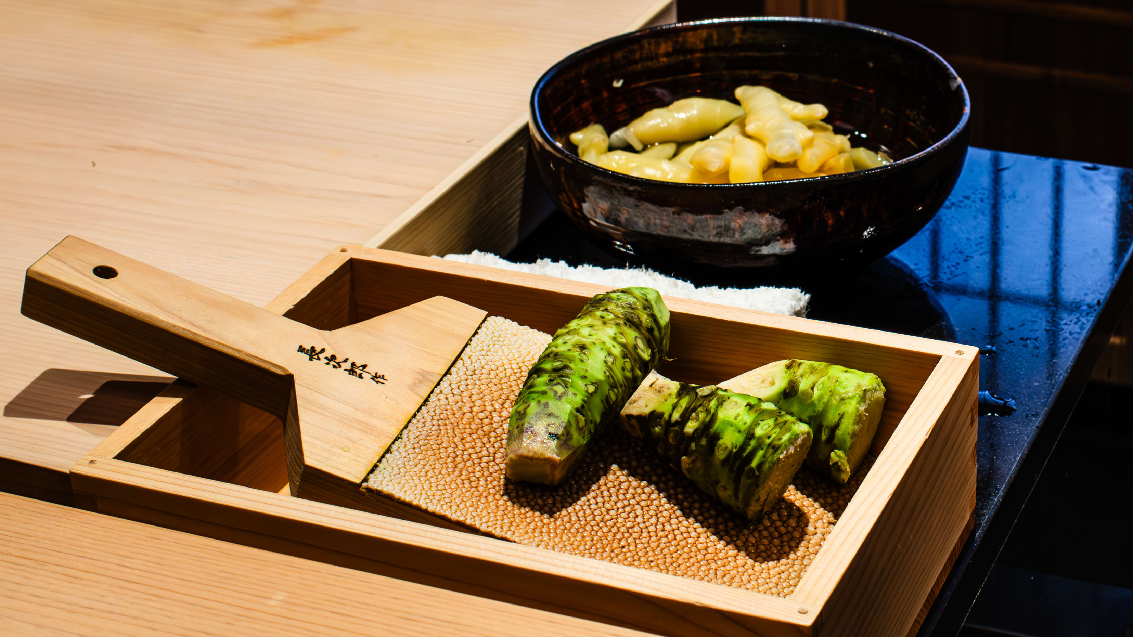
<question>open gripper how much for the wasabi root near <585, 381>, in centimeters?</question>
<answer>4.0 centimeters</answer>
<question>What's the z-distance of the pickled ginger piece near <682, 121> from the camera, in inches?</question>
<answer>36.6 inches</answer>
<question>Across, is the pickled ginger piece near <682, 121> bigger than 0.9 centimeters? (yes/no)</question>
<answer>yes</answer>
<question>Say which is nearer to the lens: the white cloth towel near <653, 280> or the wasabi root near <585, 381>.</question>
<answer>the wasabi root</answer>
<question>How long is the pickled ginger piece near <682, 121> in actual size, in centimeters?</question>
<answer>6.4 centimeters</answer>
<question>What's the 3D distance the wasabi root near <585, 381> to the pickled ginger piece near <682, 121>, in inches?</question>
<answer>9.9 inches</answer>
